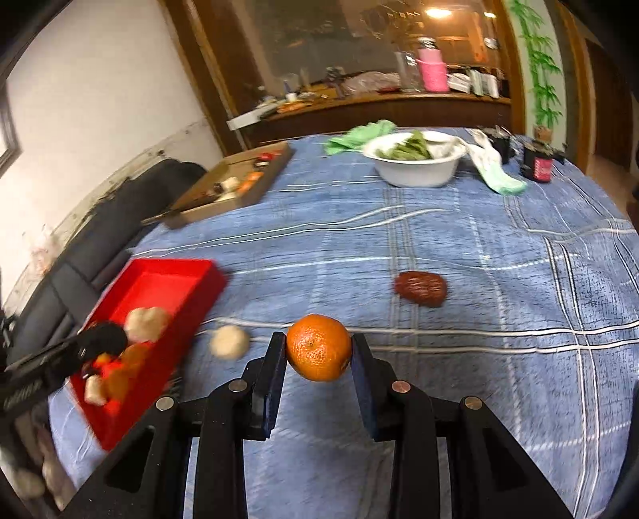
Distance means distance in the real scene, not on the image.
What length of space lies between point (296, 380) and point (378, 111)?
79.3 centimetres

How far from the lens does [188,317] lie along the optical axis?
0.218 meters

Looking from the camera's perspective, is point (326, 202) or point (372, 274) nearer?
point (372, 274)

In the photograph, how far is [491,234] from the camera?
7.12 inches

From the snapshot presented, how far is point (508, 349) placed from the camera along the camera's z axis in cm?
12.6

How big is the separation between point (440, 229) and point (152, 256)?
1.529 ft

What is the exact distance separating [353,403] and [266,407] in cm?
9.0

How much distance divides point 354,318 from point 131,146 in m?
1.573

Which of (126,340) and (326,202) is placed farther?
(326,202)

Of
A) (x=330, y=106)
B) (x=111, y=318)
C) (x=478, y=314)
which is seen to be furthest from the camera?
(x=330, y=106)

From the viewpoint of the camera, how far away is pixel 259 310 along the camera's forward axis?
8.77 inches

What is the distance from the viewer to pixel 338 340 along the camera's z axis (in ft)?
0.349

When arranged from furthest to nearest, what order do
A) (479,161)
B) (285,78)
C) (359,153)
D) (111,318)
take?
1. (285,78)
2. (359,153)
3. (111,318)
4. (479,161)

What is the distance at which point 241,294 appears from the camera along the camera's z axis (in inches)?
9.65

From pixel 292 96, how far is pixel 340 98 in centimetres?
26.7

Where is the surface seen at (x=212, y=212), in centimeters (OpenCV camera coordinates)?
(-17.5, -10.8, 38.2)

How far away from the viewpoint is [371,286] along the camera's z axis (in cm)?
20.6

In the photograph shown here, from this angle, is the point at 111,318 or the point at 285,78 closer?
the point at 111,318

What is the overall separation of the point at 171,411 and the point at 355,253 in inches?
7.97

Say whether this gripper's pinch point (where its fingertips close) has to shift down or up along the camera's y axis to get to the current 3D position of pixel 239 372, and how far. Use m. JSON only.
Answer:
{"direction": "down", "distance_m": 0.041}

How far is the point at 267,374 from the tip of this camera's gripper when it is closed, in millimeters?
48

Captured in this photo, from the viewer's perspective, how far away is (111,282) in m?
0.861

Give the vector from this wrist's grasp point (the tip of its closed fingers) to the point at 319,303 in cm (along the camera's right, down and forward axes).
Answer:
(0.2, -1.3, 8.0)

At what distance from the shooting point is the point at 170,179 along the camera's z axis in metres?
1.072

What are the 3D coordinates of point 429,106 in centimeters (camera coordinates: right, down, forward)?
(33.8, -50.3, 54.6)

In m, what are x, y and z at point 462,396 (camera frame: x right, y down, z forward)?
(0.092, 0.076, 0.119)

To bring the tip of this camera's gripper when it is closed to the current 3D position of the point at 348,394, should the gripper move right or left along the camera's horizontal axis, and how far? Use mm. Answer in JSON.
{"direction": "right", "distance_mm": 20}
